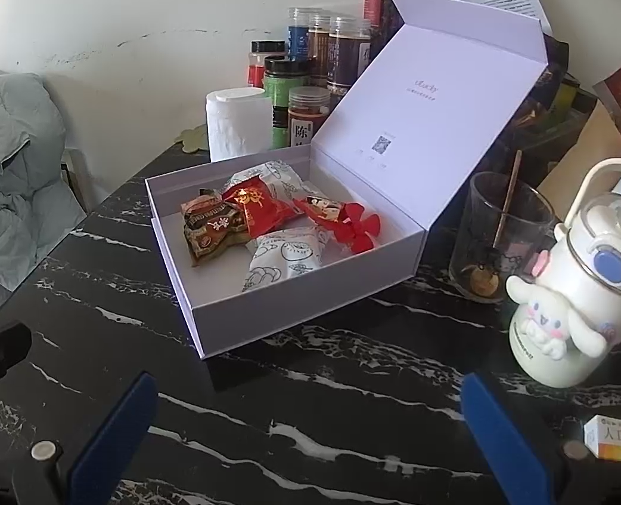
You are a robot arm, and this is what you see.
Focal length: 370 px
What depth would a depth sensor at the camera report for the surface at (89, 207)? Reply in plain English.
959 mm, roughly.

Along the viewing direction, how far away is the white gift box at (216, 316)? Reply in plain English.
The depth is 260 mm.

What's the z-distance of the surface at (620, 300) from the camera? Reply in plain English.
It's about 185 mm away.

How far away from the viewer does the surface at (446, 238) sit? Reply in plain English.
425 mm from the camera.

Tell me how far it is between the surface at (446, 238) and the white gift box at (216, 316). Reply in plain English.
Looks like 294 mm.

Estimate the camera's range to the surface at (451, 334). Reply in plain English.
The camera is 312 mm from the surface at (451, 334).

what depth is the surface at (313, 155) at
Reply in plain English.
Roughly 478 mm from the viewpoint.

